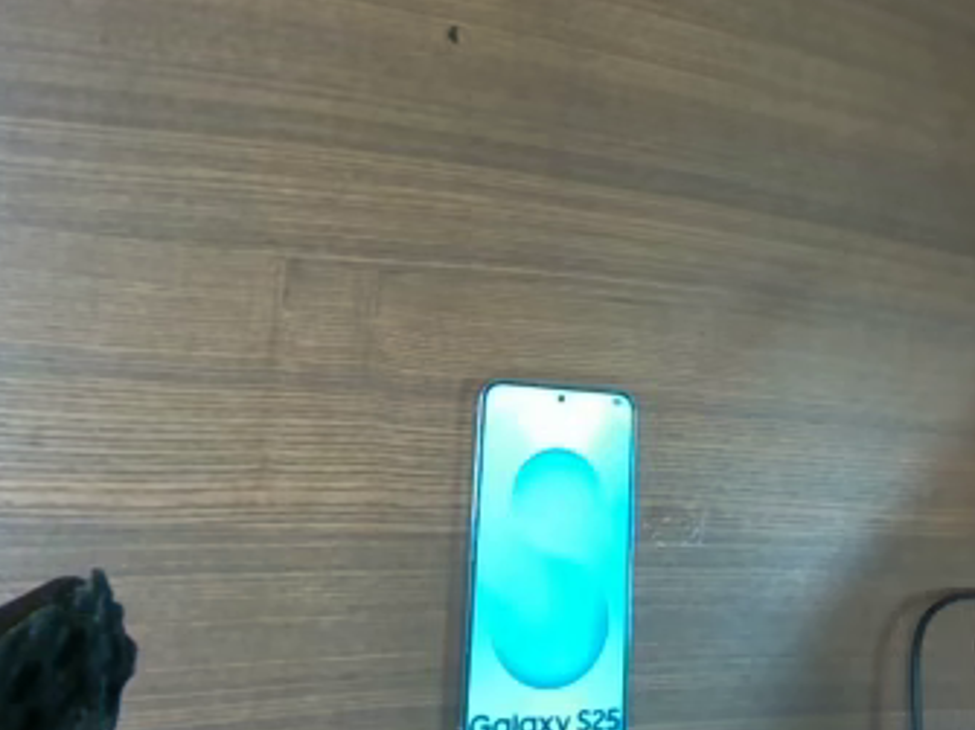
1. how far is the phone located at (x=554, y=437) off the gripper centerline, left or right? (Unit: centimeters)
left 0.5
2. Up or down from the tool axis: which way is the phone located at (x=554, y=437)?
down
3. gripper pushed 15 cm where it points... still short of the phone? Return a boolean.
True
